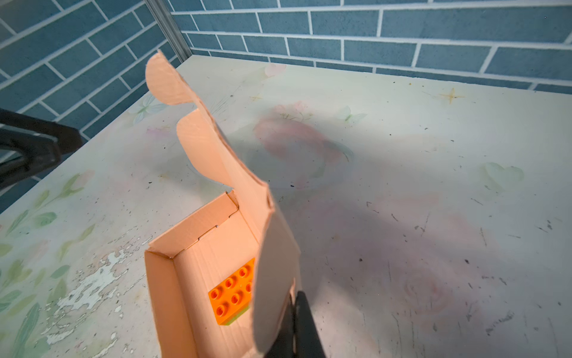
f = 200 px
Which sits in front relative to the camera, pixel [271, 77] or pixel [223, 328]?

Pixel [223, 328]

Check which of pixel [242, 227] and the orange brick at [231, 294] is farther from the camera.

Pixel [242, 227]

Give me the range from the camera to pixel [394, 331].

0.175 m

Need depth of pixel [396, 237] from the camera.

0.215 m

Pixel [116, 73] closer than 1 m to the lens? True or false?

True

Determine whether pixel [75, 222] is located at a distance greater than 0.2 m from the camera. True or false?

True

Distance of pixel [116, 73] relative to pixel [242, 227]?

0.564 m

